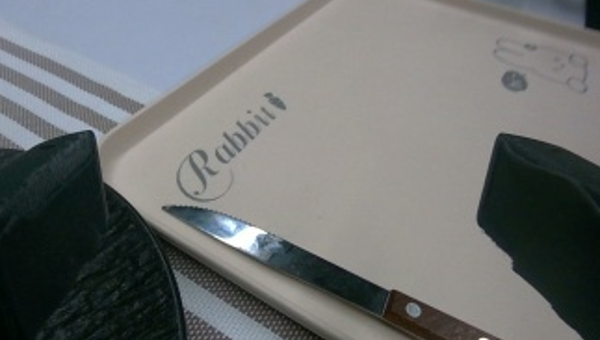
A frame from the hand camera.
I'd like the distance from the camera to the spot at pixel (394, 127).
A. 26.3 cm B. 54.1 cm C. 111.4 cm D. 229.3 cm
A

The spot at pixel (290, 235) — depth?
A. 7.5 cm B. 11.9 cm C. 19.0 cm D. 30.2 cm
C

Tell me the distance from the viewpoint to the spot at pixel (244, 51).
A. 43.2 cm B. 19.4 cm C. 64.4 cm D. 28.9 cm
D

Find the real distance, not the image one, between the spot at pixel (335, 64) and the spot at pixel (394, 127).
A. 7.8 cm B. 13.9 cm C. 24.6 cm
A

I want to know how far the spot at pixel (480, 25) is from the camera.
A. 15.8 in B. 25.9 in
A

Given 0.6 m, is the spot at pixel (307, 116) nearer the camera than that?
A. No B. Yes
B

